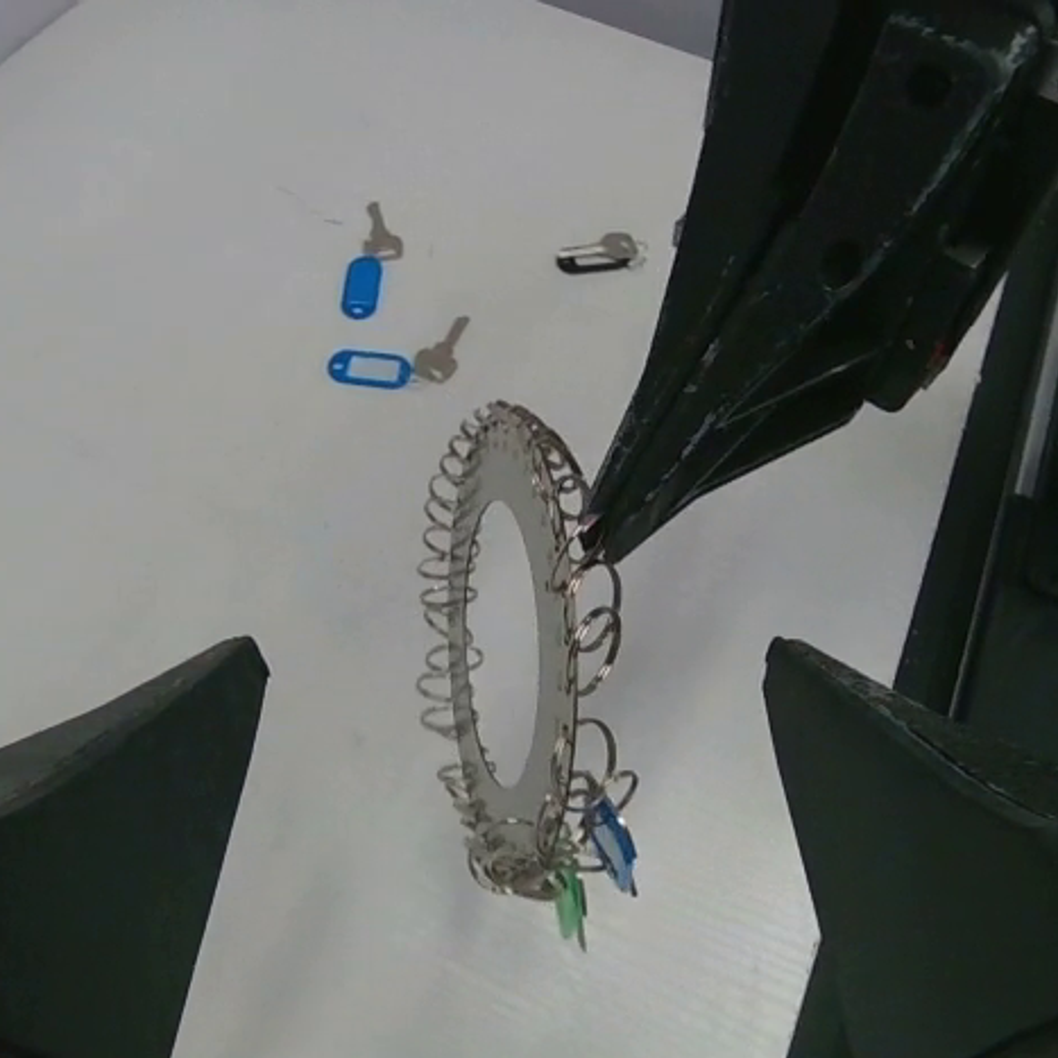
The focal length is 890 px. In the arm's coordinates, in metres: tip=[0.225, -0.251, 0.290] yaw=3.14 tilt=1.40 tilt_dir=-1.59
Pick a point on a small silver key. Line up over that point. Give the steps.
Small silver key: at (436, 363)
Spot straight below the gripper: (476, 905)
Gap right in the image ≈ -0.030 m
Gap up in the image ≈ 0.299 m
Image right, in the arm's axes = (cos(yaw), sin(yaw)) = (cos(3.14), sin(3.14)) = (-1.000, 0.002)
Image up, in the arm's axes = (-sin(yaw), cos(yaw)) = (-0.002, -1.000)
Move = gap right * image right + gap up * image up = -0.030 * (-1.000, 0.002) + 0.299 * (-0.002, -1.000) = (0.029, -0.299) m
Target = tip + move = (0.225, -0.251) + (0.029, -0.299) = (0.254, -0.550) m
Distance to move = sqrt(0.029^2 + (-0.299)^2) = 0.300 m
Lined up already (within 0.02 m)? 0.300 >= 0.02, so no
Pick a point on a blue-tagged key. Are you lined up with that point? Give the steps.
Blue-tagged key: at (612, 839)
Spot straight below the gripper: (476, 905)
Gap right in the image ≈ 0.033 m
Gap up in the image ≈ -0.008 m (as if seen from straight overhead; perspective puts the point's pixel above the landing spot)
Image right, in the arm's axes = (cos(yaw), sin(yaw)) = (cos(3.14), sin(3.14)) = (-1.000, 0.002)
Image up, in the arm's axes = (-sin(yaw), cos(yaw)) = (-0.002, -1.000)
Move = gap right * image right + gap up * image up = 0.033 * (-1.000, 0.002) + (-0.008) * (-0.002, -1.000) = (-0.033, 0.008) m
Target = tip + move = (0.225, -0.251) + (-0.033, 0.008) = (0.192, -0.243) m
Distance to move = sqrt((-0.033)^2 + 0.008^2) = 0.034 m
Lined up (within 0.02 m)? 0.034 >= 0.02, so no
